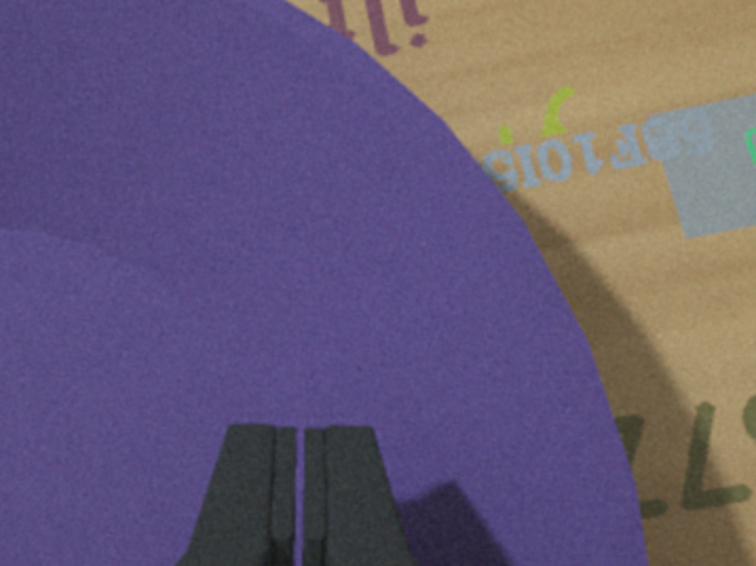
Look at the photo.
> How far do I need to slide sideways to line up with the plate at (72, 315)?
2.9 centimetres left
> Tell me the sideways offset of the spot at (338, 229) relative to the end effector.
0.4 centimetres right
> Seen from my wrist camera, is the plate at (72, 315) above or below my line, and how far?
0.7 centimetres up
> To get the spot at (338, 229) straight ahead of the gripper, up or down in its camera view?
Up
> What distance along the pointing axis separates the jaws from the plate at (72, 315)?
3.1 centimetres
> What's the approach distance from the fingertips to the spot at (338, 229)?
2.4 centimetres
